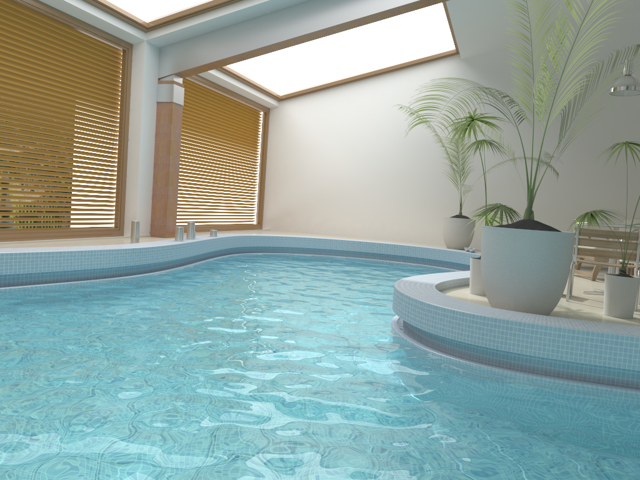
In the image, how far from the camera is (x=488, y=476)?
6.84 feet

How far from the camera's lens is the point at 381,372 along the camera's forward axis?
331cm

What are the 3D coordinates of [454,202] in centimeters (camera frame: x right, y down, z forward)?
(300, -85, 1242)

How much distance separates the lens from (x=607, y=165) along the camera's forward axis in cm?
1142

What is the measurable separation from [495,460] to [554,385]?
50.3 inches

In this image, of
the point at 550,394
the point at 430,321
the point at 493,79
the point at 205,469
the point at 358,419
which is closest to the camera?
the point at 205,469

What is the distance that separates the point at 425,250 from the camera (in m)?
10.2

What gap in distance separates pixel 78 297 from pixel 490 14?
846 centimetres

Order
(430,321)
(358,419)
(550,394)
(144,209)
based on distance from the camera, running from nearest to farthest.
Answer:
(358,419) → (550,394) → (430,321) → (144,209)

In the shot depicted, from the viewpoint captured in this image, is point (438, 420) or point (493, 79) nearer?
point (438, 420)

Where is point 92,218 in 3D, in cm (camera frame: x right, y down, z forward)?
(-347, -33, 844)

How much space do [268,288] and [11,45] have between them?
446cm

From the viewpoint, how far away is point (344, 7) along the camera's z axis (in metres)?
7.95

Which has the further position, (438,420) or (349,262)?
(349,262)

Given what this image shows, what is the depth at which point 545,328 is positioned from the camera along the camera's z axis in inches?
134

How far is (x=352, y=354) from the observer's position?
3.69m

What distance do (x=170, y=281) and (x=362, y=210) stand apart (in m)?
7.46

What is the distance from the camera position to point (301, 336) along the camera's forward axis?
408cm

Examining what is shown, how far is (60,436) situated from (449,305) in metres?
2.59

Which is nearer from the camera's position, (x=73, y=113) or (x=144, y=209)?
(x=73, y=113)

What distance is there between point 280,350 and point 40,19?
6192 millimetres

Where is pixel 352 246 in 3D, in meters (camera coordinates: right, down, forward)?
(0.62, 0.13, 10.67)

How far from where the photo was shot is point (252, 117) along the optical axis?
13.4 metres
